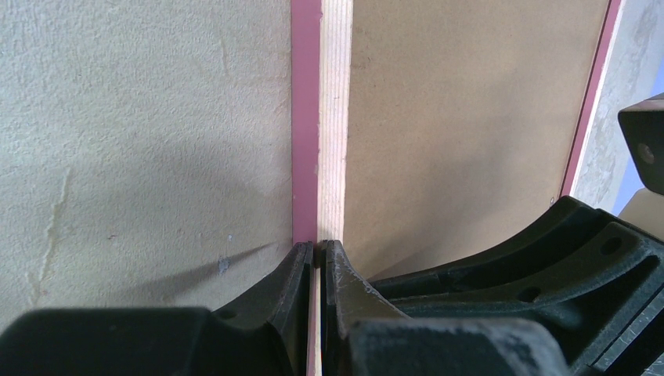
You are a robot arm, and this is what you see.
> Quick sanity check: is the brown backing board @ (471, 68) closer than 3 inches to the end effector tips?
Nope
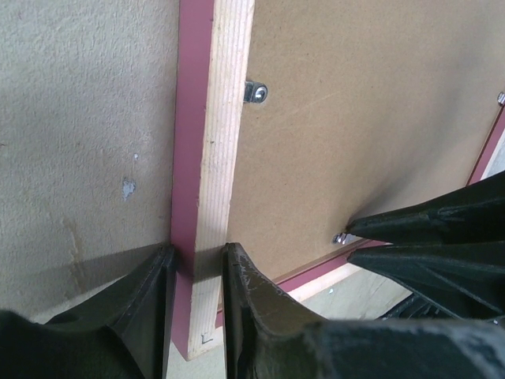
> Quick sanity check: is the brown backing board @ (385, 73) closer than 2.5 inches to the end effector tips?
Nope
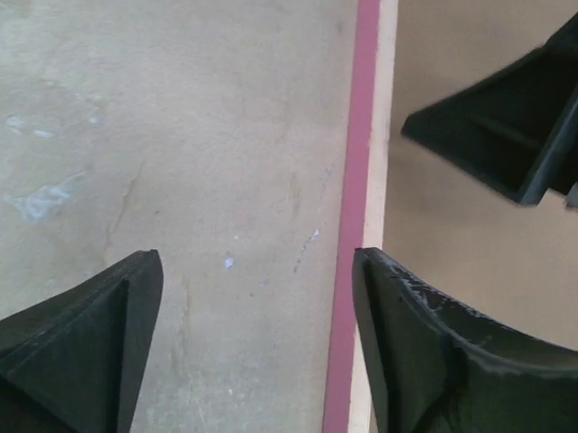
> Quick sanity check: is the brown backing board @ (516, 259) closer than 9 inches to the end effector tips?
Nope
